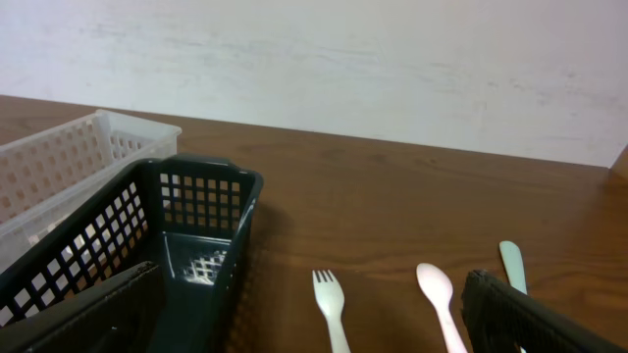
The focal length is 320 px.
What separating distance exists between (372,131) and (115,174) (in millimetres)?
432

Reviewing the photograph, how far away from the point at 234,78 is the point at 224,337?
44.1cm

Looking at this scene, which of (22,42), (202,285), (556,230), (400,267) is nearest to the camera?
(202,285)

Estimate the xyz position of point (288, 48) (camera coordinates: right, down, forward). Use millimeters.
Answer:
(-37, -212, 531)

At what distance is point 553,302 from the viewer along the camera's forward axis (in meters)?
0.312

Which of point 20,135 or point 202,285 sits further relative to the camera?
point 20,135

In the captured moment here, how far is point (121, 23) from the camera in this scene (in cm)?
53.1

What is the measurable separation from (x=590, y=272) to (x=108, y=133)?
58.1cm

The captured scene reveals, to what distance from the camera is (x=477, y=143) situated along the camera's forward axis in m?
0.597

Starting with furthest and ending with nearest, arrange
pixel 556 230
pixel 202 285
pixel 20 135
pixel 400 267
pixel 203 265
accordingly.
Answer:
pixel 20 135
pixel 556 230
pixel 400 267
pixel 203 265
pixel 202 285

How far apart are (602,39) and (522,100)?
131mm

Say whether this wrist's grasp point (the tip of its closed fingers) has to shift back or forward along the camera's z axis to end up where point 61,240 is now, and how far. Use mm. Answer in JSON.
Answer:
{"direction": "forward", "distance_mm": 122}

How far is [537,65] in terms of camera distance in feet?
1.689

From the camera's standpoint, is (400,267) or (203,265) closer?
(203,265)

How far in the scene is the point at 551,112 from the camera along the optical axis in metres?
0.554

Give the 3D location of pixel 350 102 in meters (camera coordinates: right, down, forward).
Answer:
(0.071, -0.131, 0.573)

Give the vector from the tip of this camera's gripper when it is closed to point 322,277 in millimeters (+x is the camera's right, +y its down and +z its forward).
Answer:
(11, 65, 215)

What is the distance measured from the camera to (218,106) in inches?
23.50

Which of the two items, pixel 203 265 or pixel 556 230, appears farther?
pixel 556 230

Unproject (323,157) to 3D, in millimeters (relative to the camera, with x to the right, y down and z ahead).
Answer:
(20, -30, 530)

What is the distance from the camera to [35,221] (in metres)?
0.250

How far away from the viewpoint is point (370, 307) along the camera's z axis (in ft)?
0.947

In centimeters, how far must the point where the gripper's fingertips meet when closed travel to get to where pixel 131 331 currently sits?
4.9

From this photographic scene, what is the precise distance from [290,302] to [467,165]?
418mm

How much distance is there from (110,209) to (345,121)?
0.418 metres

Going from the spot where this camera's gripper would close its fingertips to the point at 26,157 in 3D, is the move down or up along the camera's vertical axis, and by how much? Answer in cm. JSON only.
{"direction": "up", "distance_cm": 5.2}

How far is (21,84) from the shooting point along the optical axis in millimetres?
607
